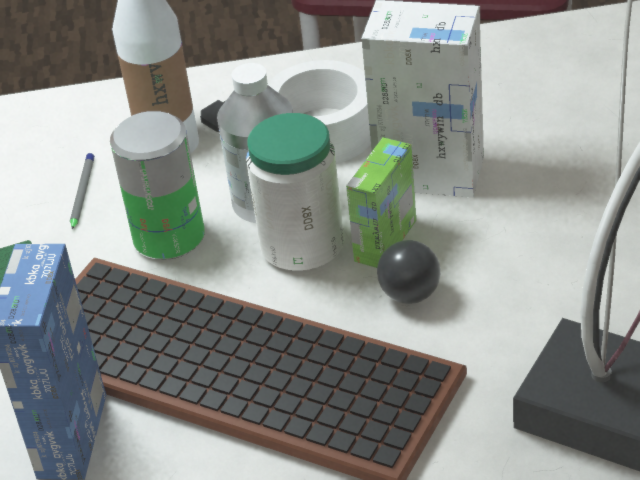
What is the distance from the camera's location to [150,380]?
4.129ft

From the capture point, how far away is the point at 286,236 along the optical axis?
1332 mm

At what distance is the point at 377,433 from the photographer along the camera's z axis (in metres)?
1.194

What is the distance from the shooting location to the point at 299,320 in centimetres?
129.9

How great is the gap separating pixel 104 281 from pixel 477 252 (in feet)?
1.070

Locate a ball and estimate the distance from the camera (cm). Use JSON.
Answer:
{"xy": [408, 271], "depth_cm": 128.5}

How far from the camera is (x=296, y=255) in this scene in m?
1.345

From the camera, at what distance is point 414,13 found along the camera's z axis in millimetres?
1347

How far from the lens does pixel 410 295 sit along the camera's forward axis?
129.3cm

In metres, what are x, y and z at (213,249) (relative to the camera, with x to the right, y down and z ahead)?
(-0.095, 0.009, 1.397)

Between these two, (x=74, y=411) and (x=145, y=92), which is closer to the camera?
(x=74, y=411)

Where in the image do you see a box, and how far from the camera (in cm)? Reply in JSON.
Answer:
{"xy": [381, 201], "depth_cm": 131.5}

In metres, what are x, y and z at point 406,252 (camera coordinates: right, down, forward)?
(0.072, 0.010, 1.291)

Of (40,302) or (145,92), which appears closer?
(40,302)

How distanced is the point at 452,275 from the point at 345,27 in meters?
1.929

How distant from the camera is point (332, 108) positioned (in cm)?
153.7

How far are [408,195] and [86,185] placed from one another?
31.7 cm

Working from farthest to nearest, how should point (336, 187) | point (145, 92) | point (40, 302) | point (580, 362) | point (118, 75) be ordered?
1. point (118, 75)
2. point (145, 92)
3. point (336, 187)
4. point (580, 362)
5. point (40, 302)

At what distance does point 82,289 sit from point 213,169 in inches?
7.99
